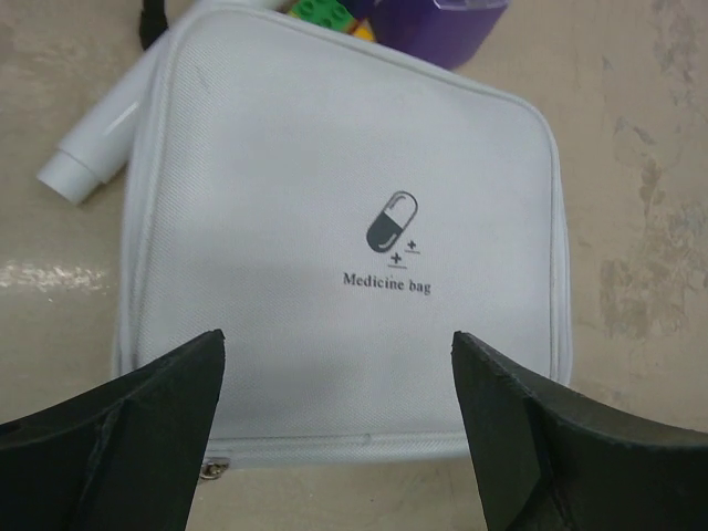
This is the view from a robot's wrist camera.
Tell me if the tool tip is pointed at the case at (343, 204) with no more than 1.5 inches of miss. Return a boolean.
true
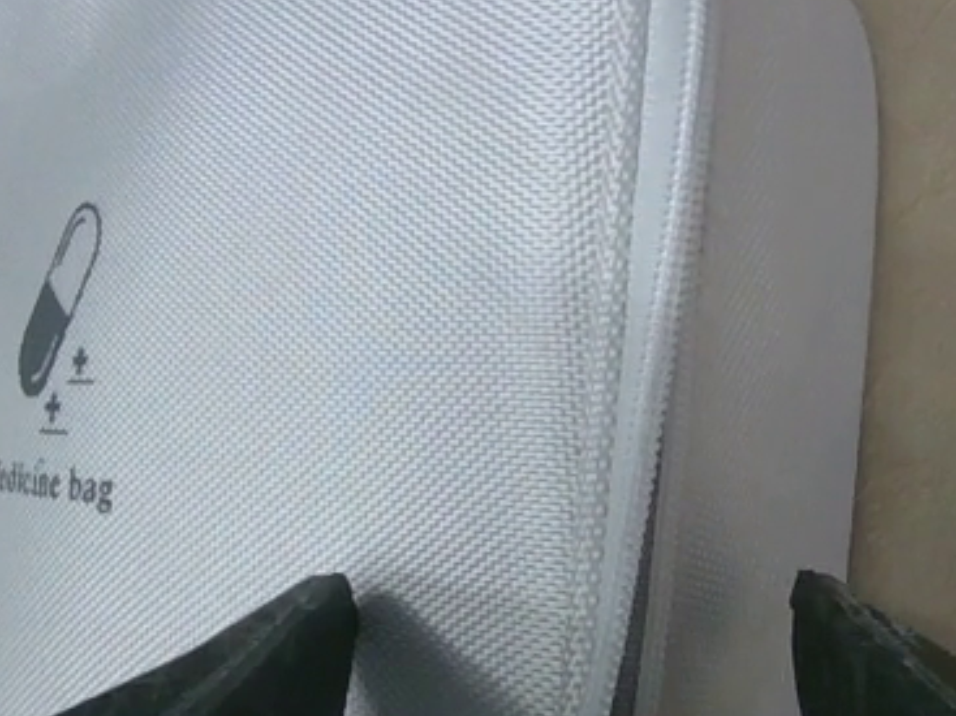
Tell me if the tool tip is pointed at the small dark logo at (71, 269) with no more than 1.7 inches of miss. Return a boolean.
false
